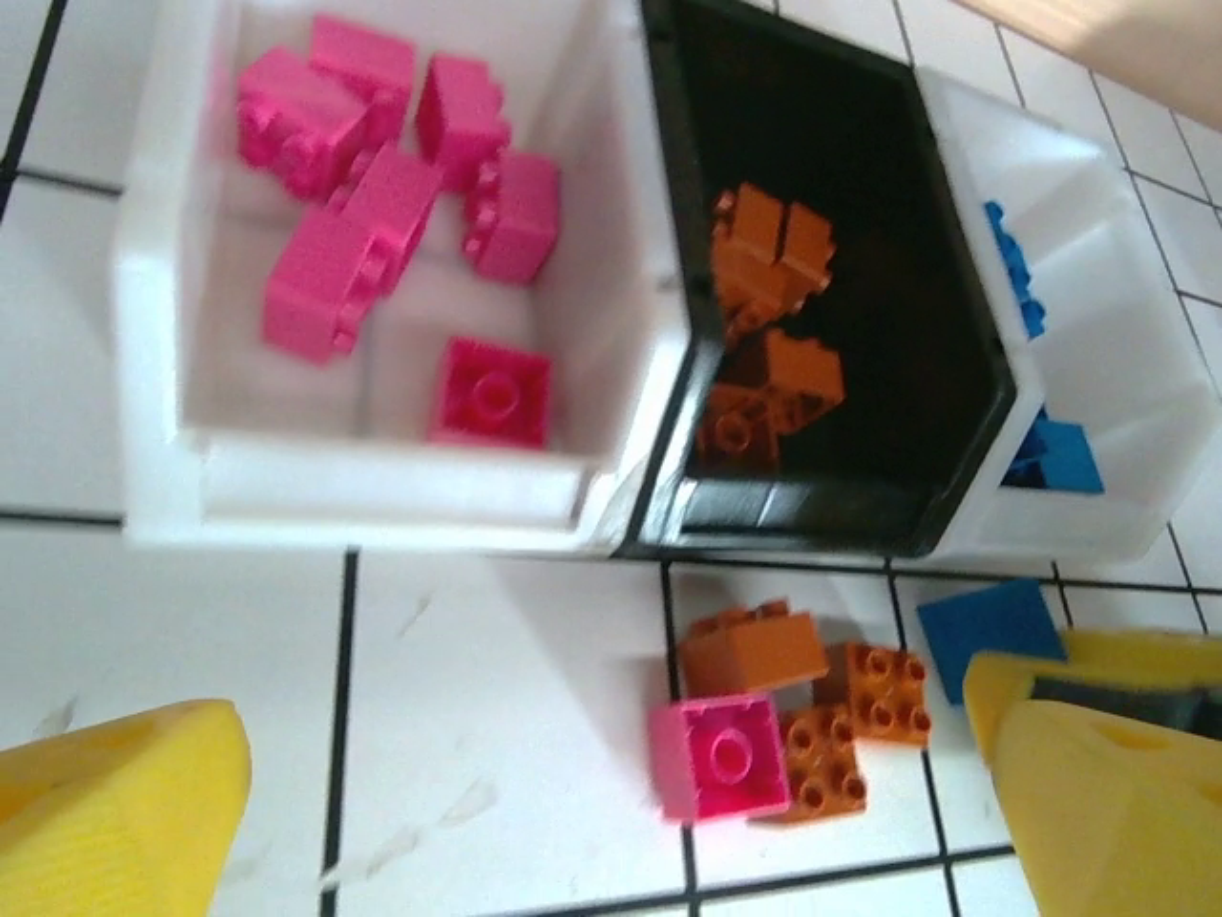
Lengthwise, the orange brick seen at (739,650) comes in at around 1.7 inches.
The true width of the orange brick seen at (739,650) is 0.9 inches.
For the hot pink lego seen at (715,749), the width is 1.5 inches.
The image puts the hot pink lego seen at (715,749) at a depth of 8.3 inches.
